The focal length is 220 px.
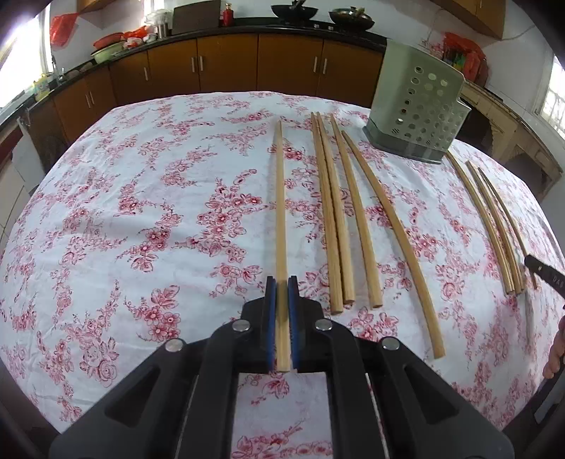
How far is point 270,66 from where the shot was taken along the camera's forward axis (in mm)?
1042

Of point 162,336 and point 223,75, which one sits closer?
point 162,336

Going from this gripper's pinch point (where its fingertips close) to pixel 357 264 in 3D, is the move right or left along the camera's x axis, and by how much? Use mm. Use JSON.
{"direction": "right", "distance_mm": 54}

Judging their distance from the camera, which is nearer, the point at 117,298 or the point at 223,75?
the point at 117,298

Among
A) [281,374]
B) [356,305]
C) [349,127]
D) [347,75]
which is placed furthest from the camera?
[347,75]

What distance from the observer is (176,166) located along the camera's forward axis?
19.4 cm

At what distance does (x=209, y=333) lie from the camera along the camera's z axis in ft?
0.360

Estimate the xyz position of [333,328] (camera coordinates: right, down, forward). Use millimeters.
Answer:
(18, 35, 70)

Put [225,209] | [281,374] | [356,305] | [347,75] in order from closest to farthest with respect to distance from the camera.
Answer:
[281,374] → [356,305] → [225,209] → [347,75]

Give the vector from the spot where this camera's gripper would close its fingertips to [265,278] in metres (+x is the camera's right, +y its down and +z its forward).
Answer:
(-0.010, -0.005, 0.004)

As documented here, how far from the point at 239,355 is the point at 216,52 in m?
1.479

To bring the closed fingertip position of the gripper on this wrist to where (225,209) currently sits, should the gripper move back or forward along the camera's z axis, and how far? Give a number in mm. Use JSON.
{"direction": "forward", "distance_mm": 35}

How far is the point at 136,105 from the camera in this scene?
31.2 centimetres

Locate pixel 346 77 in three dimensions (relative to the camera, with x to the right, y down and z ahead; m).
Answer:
(0.407, -0.952, 1.065)

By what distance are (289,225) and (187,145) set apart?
0.158 meters

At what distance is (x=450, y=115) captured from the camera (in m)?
0.182

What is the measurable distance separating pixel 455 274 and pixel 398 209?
82 millimetres

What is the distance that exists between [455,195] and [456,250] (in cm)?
9.9

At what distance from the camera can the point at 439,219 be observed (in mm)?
180

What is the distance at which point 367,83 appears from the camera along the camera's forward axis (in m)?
1.071

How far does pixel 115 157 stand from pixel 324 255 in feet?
0.890

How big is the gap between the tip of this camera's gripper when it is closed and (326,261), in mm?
37

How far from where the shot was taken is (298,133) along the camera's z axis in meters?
0.245

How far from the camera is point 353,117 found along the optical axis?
0.295 m

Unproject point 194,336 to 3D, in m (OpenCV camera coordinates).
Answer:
(-0.050, 0.061, 0.107)

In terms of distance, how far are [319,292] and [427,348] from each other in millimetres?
90

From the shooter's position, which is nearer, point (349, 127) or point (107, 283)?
point (107, 283)
